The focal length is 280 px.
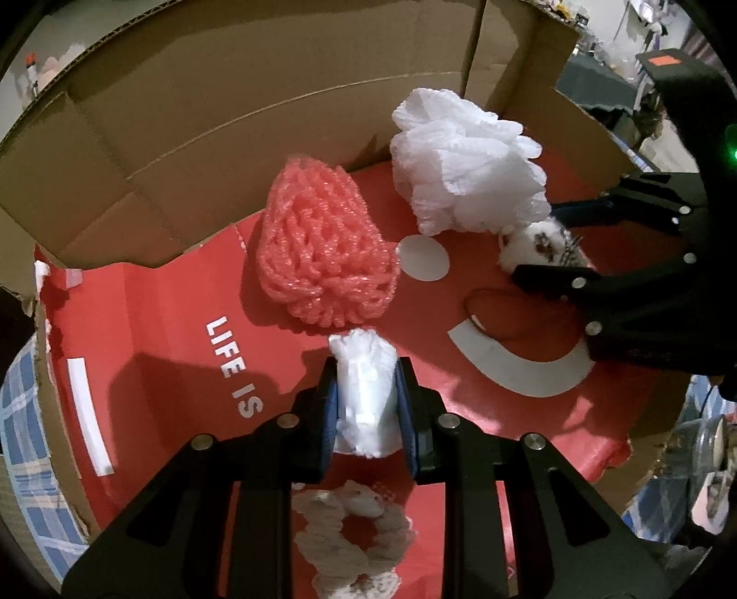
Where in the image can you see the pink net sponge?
(323, 254)

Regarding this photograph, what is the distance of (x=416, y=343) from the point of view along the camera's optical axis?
13.7 centimetres

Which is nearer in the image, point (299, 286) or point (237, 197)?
point (299, 286)

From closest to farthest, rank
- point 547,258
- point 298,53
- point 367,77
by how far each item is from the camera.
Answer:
point 298,53
point 367,77
point 547,258

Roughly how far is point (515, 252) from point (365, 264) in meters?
0.10

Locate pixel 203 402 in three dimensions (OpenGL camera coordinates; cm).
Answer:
(-8.1, -5.4, -11.9)

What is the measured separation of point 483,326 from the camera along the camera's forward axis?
141mm

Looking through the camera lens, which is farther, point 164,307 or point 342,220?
point 164,307

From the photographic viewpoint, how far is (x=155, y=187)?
10.5 centimetres

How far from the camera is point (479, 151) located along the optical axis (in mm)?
116

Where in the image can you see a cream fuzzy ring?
[350,535]

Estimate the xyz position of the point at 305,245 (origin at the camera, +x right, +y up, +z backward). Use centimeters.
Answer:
(-2.3, 1.8, -10.3)

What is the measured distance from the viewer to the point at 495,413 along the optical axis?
0.12 metres

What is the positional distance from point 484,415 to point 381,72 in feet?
0.61

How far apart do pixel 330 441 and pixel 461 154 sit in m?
0.13

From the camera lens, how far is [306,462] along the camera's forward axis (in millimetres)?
65

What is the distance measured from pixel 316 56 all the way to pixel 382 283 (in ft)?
0.36

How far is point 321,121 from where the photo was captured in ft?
0.43

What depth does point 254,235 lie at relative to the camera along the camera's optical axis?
0.16 meters
